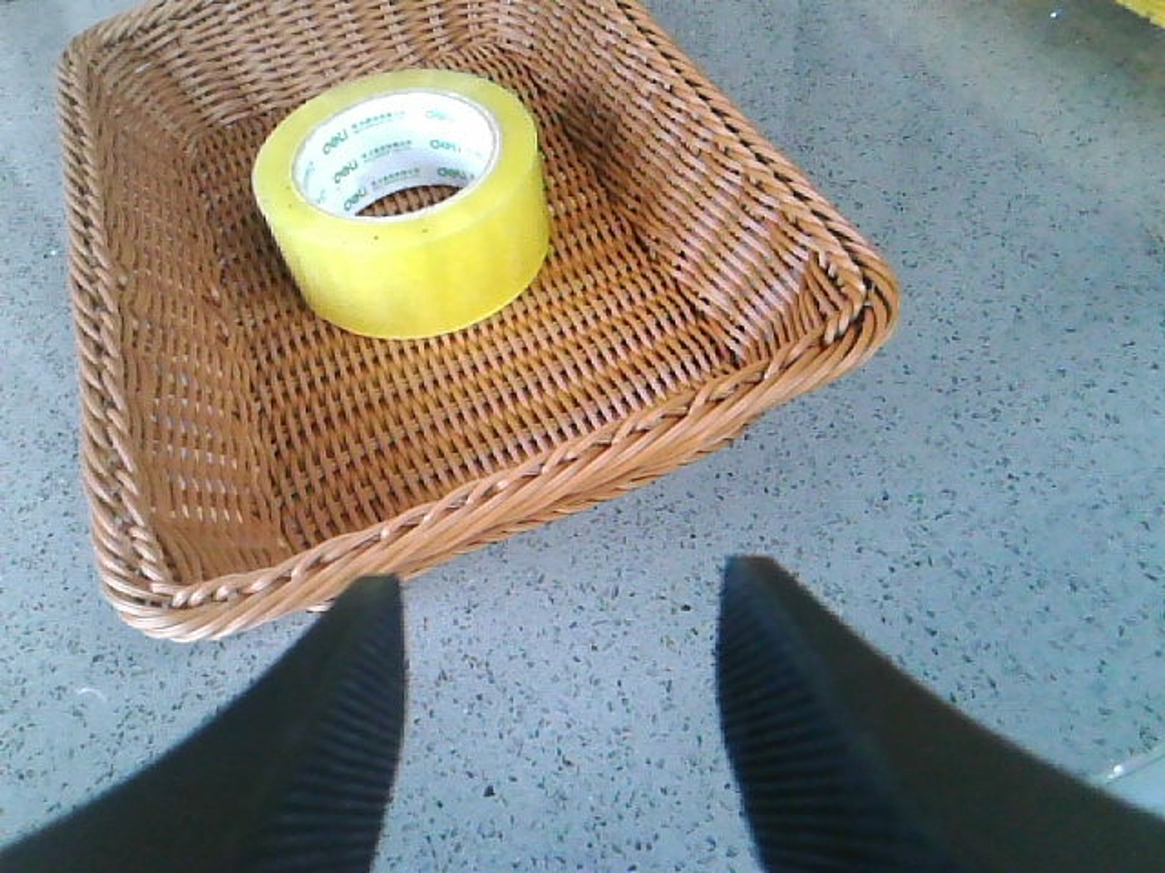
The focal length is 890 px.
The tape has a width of 4.0 in.
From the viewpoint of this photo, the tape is 12.6 in away.
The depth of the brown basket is 12.7 in.
